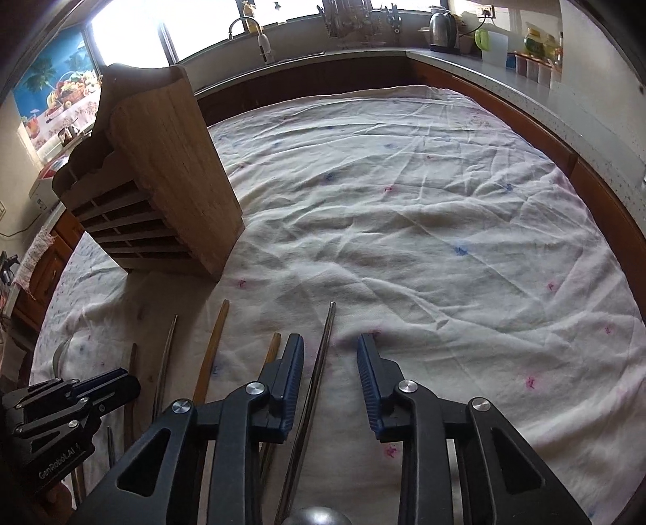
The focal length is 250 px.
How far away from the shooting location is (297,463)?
9.5cm

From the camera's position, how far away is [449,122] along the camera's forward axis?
25.6cm

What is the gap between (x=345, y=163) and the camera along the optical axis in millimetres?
224

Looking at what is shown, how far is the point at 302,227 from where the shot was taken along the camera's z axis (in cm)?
18.3

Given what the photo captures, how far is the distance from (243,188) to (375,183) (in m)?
0.131

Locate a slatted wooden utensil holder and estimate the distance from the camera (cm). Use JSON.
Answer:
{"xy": [161, 181], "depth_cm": 10.7}

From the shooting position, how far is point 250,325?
143mm

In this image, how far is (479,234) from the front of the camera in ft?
0.492

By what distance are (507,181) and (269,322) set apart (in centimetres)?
23.5

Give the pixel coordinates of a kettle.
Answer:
[441,28]

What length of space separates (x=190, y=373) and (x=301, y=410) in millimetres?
76

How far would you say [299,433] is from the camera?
0.342 ft

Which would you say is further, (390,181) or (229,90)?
(229,90)

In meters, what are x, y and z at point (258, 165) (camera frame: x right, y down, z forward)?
(-0.079, -0.126, 0.255)

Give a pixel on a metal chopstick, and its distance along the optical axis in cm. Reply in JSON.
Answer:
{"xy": [329, 323], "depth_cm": 13.6}

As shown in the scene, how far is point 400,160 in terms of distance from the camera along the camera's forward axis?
8.42 inches

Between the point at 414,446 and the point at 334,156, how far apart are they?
25.0cm

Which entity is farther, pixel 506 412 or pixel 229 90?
pixel 229 90

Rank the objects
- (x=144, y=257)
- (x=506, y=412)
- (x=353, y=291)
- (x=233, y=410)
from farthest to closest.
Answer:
(x=144, y=257)
(x=353, y=291)
(x=506, y=412)
(x=233, y=410)

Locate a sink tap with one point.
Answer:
(262, 40)

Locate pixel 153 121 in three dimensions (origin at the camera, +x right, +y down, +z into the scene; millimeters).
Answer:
(-93, -82, 88)
